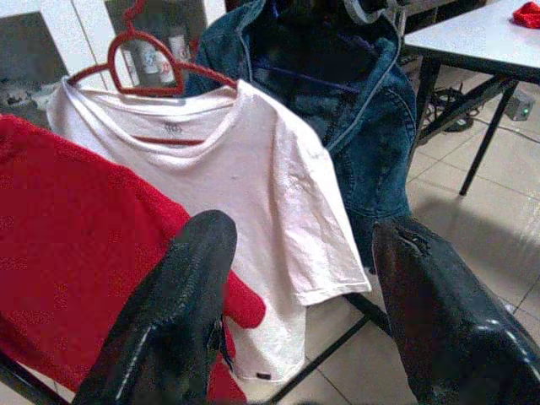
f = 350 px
<question>Range to the spot at pixel (10, 170)? No need to be exact. Tell me briefly.</question>
<answer>I'd estimate 26 cm.</answer>
<question>I'm trying to tell which is farther from the camera, the spot at pixel (153, 289) or the spot at pixel (342, 353). Tell me briefly.</question>
<answer>The spot at pixel (342, 353) is further.</answer>
<question>At what distance from the camera does the spot at pixel (19, 222) appear? No need to be exact. Tell me briefly.</question>
<answer>I'd say 30 cm.</answer>
<question>Please verify whether the lens is less than 3 cm from the spot at pixel (178, 335). Return a boolean.</question>
<answer>False</answer>
